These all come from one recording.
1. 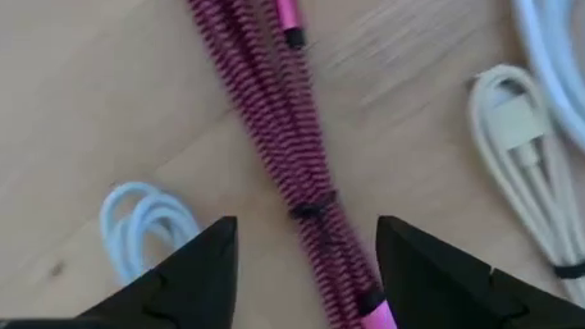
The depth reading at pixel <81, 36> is 12.7 cm.
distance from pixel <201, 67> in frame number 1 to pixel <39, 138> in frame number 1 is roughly 5.8 cm
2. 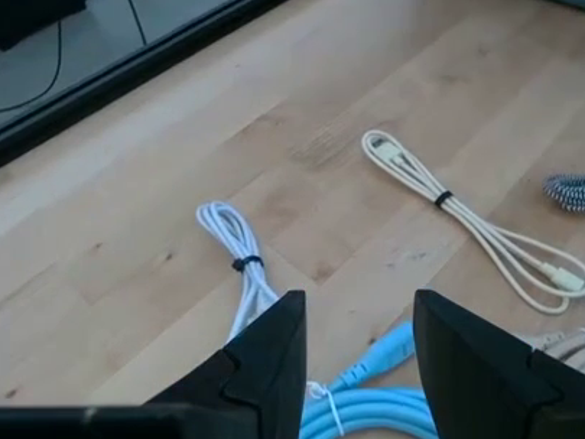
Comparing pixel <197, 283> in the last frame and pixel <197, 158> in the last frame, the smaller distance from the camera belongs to pixel <197, 283> in the last frame.
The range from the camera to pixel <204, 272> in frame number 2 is 29.4 cm.
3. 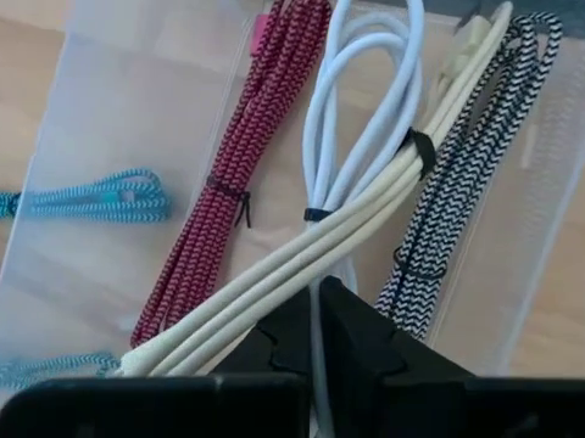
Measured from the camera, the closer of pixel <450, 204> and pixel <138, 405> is pixel <138, 405>.
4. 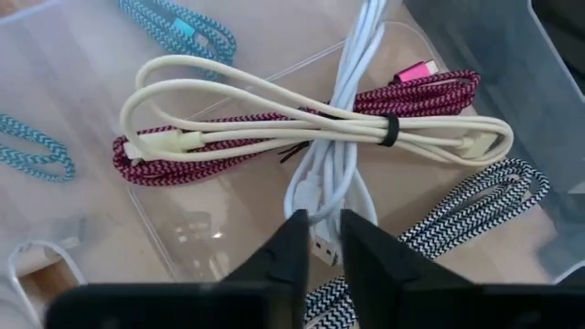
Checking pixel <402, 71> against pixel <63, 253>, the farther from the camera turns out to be pixel <402, 71>.
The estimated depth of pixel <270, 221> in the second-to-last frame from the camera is 17.0 cm.
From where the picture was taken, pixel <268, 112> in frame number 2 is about 38.1 cm away.
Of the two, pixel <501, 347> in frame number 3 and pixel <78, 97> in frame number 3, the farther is pixel <78, 97> in frame number 3.
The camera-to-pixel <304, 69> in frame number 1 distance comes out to 12.7 cm.
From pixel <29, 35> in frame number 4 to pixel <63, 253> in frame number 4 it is 10.1 cm.
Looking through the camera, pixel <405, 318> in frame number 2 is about 26.1 cm away.
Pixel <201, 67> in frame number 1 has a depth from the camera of 13.1 cm.
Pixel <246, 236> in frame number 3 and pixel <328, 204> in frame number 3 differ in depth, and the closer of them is pixel <328, 204> in frame number 3.
